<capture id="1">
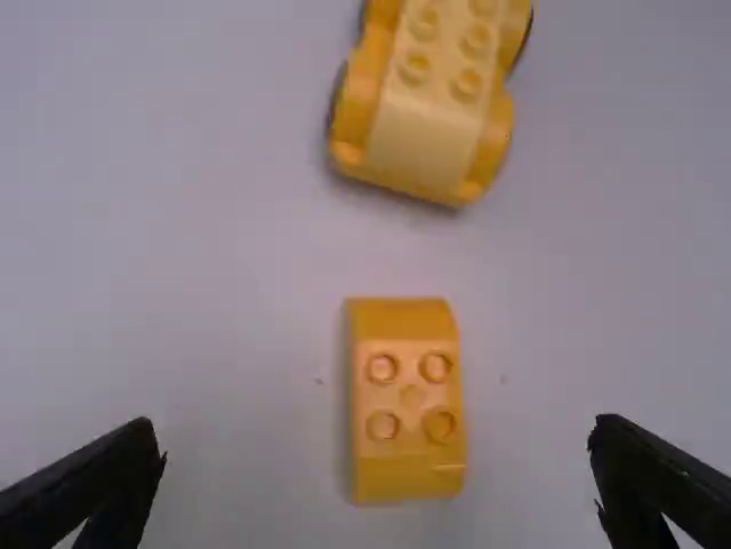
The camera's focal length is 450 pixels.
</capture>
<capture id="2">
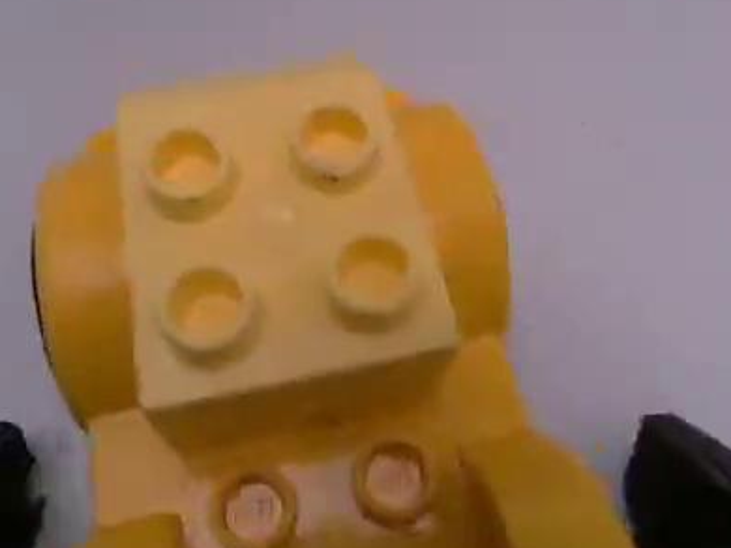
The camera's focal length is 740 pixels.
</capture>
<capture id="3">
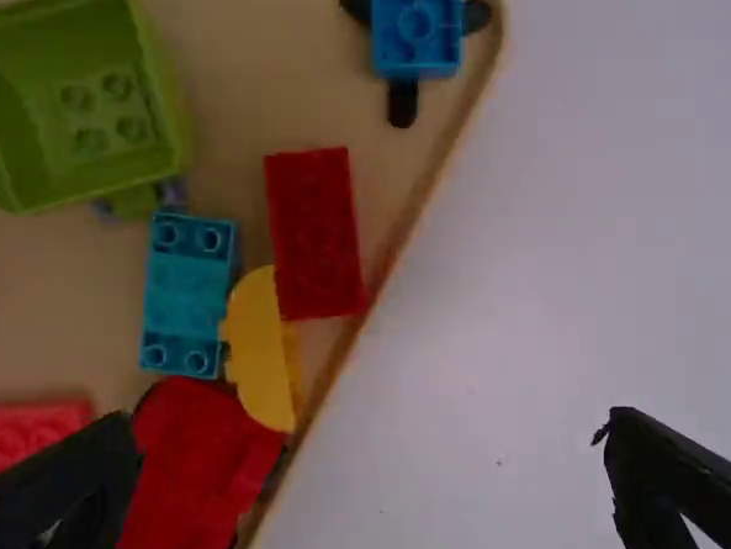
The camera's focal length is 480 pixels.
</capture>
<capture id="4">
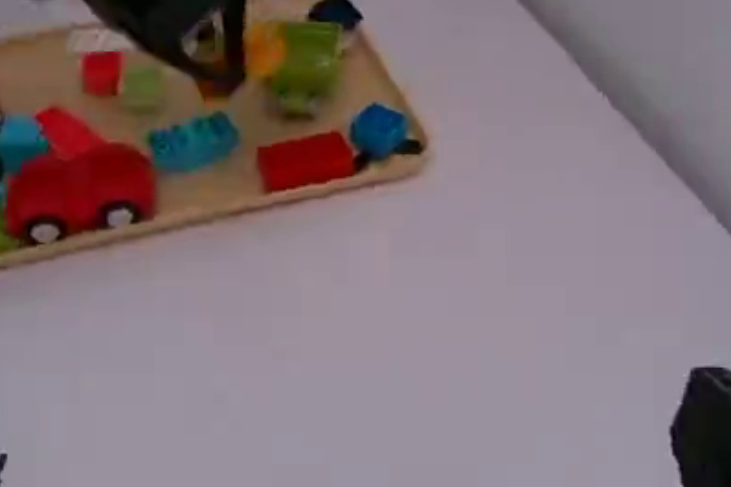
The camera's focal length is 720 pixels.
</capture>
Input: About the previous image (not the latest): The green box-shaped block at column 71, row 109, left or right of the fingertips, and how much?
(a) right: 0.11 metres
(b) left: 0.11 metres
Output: b
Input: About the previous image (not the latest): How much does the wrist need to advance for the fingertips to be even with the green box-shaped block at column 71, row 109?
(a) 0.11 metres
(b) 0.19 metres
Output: a
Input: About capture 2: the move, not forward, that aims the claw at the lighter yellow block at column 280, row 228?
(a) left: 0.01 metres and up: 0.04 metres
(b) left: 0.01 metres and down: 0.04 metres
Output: a
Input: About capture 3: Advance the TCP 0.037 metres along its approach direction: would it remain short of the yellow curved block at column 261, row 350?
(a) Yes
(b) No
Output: a
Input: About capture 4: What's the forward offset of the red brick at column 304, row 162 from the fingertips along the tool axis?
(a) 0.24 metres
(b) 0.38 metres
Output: b
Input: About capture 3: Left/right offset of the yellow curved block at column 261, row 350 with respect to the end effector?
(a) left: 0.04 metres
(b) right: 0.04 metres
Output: a
